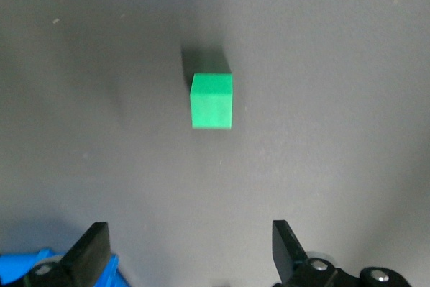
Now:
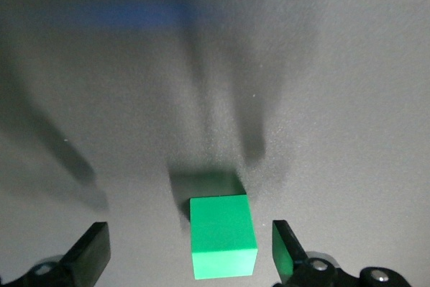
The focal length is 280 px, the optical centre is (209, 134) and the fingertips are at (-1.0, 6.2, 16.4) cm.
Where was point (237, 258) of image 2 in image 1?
[220, 105]
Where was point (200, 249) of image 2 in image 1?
[196, 92]
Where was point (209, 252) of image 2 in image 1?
[201, 94]
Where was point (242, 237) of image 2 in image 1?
[224, 89]
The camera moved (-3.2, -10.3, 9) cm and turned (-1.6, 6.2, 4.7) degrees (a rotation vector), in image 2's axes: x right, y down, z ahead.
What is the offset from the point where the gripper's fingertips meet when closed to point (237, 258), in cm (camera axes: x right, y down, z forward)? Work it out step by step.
In image 1: (220, 105)
Lens distortion: small
With the camera's turn undone = (220, 105) rotated by (1.6, -6.2, -4.7) degrees = (187, 97)
Disparity in y = 97 - 258 = -161 px
Pixels from centre = 97 - 134 = -37 px
Depth = (focal length × move down - pixels from centre × move ahead) / disparity = (280 × (-10.3) - (-37) × 9) / (-161) = (-2884 - (-333)) / (-161) = -2551 / (-161) = 15.8 cm
Right of the camera = (x - centre x) × depth / focal length = (237 - 209) × 15.8 / 280 = 1.6 cm
Down from the camera = (y - centre y) × depth / focal length = (258 - 134) × 15.8 / 280 = 7.0 cm
From the fingertips = (right, down, depth) - fingertips = (1.6, 7.0, 15.8) - (-1.0, 6.2, 16.4) = (2.6, 0.8, -0.6) cm
If I closed now, would that point be between the fingertips? maybe
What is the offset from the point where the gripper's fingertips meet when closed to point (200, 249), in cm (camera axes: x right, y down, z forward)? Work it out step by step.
In image 1: (196, 92)
Lens distortion: small
With the camera's turn undone = (196, 92) rotated by (1.6, -6.2, -4.7) degrees = (161, 86)
Disparity in y = 86 - 249 = -163 px
Pixels from centre = 86 - 134 = -48 px
Depth = (focal length × move down - pixels from centre × move ahead) / disparity = (280 × (-10.3) - (-48) × 9) / (-163) = (-2884 - (-432)) / (-163) = -2452 / (-163) = 15.0 cm
Right of the camera = (x - centre x) × depth / focal length = (200 - 209) × 15.0 / 280 = -0.5 cm
Down from the camera = (y - centre y) × depth / focal length = (249 - 134) × 15.0 / 280 = 6.2 cm
From the fingertips = (right, down, depth) - fingertips = (-0.5, 6.2, 15.0) - (-1.0, 6.2, 16.4) = (0.5, 0.0, -1.4) cm
If I closed now, would that point be between the fingertips? yes
